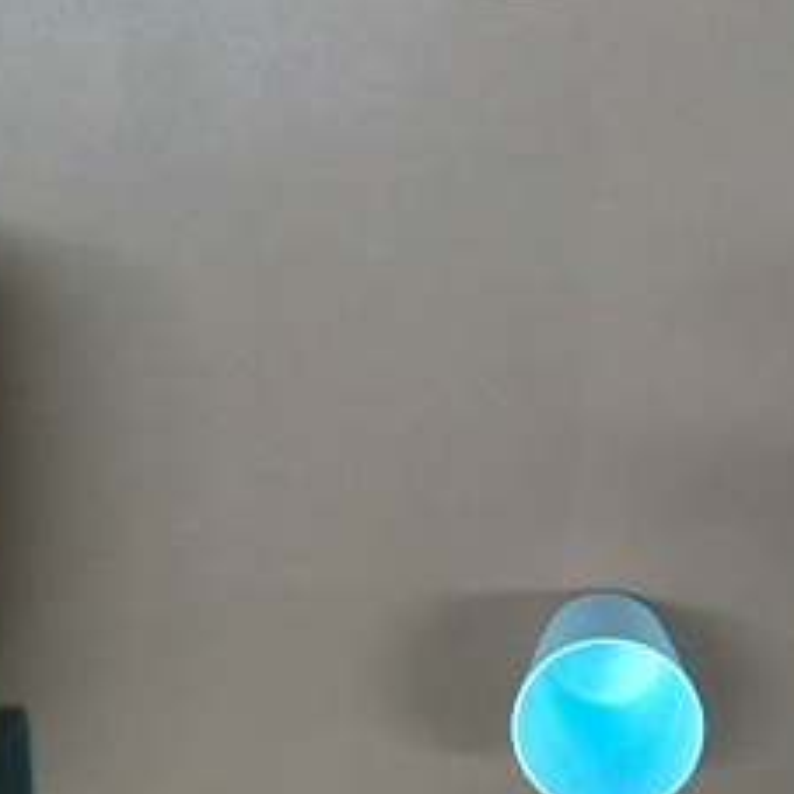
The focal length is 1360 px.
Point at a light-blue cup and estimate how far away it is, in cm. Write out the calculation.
Position in the image: (603, 722)
Endpoints: (515, 753), (684, 668)
Apparent size = √((684 − 515)² + (753 − 668)²) = 189 px
True size ≈ 8.4 cm
Distance from the camera = focal length × true size ÷ apparent size = 1360 × 8.4 ÷ 189 = 60.4 cm
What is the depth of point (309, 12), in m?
0.59
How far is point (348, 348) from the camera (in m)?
0.61
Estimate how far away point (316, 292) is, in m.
0.61
